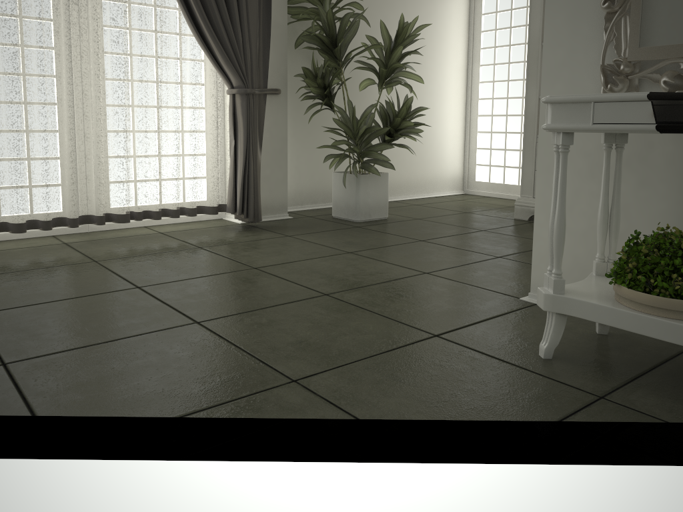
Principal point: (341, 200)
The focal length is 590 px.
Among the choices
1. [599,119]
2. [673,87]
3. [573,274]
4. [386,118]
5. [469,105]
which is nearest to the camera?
[599,119]

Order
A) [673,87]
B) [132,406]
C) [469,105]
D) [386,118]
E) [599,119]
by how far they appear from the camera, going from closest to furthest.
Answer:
[132,406], [599,119], [673,87], [386,118], [469,105]

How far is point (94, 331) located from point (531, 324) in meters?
1.54

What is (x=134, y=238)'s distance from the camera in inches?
145

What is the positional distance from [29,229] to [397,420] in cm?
267

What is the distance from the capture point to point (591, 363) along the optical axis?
1789 mm

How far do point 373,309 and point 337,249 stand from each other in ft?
3.65

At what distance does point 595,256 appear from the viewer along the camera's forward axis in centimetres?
221

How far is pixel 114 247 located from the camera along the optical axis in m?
3.41

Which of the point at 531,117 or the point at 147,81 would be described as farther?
the point at 531,117

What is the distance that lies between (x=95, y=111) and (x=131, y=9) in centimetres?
68

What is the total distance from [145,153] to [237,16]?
106 cm

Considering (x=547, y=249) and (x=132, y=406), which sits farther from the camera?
(x=547, y=249)

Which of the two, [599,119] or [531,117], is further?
[531,117]

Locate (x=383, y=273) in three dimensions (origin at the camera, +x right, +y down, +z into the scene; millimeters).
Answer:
(203, 354, 2867)

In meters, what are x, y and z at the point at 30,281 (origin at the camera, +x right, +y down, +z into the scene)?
(-1.40, 0.36, 2.66)

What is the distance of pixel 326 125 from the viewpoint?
5.06m

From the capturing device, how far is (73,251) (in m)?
3.28

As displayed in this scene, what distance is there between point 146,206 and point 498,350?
8.66ft

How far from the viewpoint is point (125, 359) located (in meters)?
1.78

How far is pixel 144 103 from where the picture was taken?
3.72m

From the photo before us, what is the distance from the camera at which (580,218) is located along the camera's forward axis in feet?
7.37

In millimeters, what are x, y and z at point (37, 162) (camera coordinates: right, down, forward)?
(-1730, -217, 3353)
